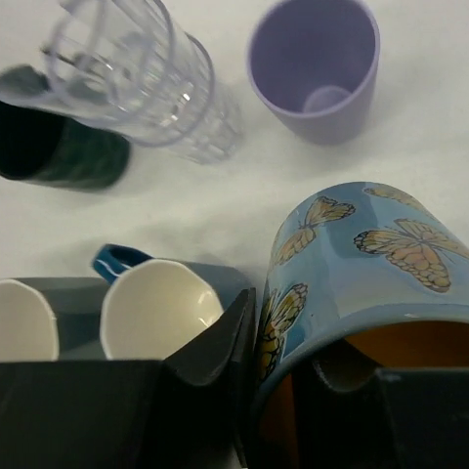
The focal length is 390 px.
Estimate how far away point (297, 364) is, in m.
0.08
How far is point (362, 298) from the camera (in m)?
0.09
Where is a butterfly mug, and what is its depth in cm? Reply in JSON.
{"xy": [367, 271], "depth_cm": 9.2}
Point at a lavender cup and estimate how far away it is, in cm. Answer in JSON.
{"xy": [313, 59], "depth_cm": 27.0}
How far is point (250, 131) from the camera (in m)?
0.34
